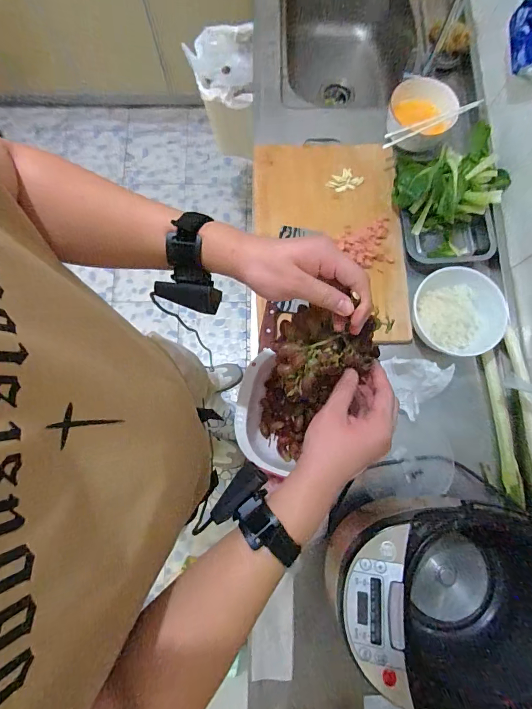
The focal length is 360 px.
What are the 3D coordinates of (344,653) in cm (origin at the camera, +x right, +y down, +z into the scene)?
(14.9, 56.3, 68.0)

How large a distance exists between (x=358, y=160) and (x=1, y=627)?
0.962 meters

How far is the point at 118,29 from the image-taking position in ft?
4.815

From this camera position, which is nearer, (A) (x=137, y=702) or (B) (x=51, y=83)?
(A) (x=137, y=702)

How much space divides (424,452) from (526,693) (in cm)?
35.8

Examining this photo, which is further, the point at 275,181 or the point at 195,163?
the point at 195,163

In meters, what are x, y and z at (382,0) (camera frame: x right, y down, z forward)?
(0.362, -1.103, 1.122)

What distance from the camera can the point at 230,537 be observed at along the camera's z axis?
37.4 cm

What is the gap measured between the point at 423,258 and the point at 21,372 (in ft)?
2.614

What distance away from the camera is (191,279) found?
387mm

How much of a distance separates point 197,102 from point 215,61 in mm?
980

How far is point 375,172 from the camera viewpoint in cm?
84.7

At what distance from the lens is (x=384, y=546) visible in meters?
0.495

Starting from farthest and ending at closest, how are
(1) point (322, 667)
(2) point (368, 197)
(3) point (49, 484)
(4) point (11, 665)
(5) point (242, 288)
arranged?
(5) point (242, 288) → (2) point (368, 197) → (1) point (322, 667) → (3) point (49, 484) → (4) point (11, 665)

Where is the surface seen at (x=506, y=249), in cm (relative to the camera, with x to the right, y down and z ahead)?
(53.1, -23.2, 79.7)

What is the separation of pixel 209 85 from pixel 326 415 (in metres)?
1.023

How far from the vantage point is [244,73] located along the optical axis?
94.3cm

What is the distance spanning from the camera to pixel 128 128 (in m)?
1.811

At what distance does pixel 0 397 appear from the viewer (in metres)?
0.193

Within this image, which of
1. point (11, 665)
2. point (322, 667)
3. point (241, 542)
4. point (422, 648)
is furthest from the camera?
point (322, 667)

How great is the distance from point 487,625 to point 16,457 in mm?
718

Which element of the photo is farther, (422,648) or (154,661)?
(422,648)

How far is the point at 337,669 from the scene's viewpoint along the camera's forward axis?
26.45 inches
